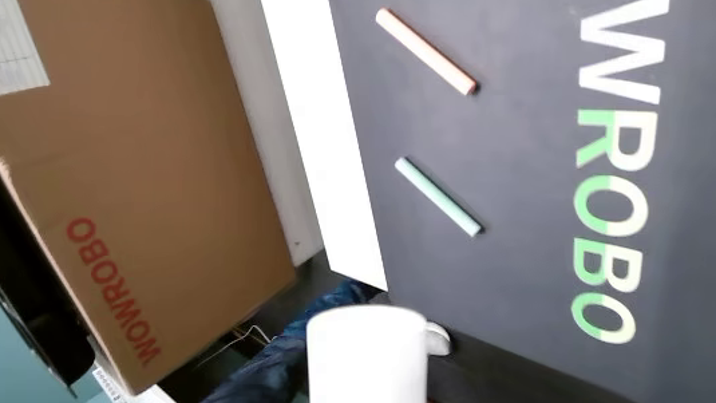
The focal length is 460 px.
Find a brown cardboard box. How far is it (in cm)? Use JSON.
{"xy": [111, 147], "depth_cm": 39.9}
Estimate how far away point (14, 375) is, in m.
1.817
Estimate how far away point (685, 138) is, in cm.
22.7
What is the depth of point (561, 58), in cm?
24.7
